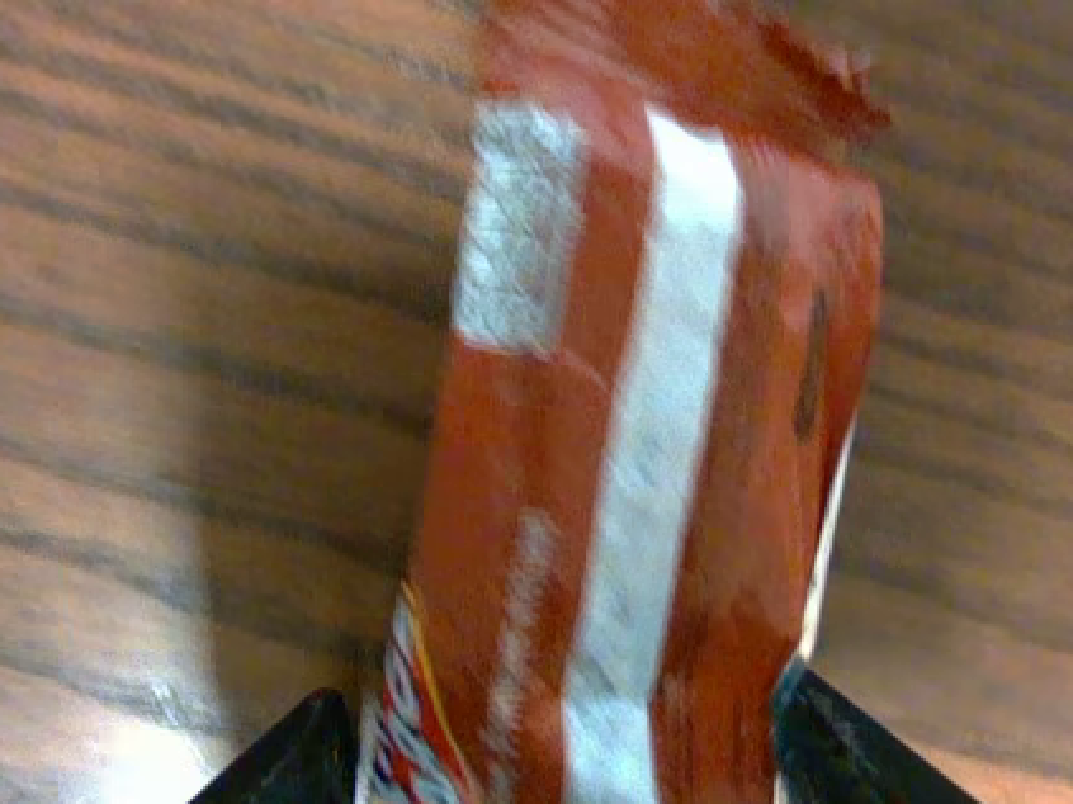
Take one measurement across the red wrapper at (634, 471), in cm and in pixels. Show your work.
Physical size ≈ 4.8 cm
Endpoints: (435, 438), (830, 505)
Size in pixels = sqrt((830 - 435)^2 + (505 - 438)^2) = 401 px
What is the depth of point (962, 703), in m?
0.109
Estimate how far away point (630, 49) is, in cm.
8.9
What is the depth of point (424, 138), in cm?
9.0
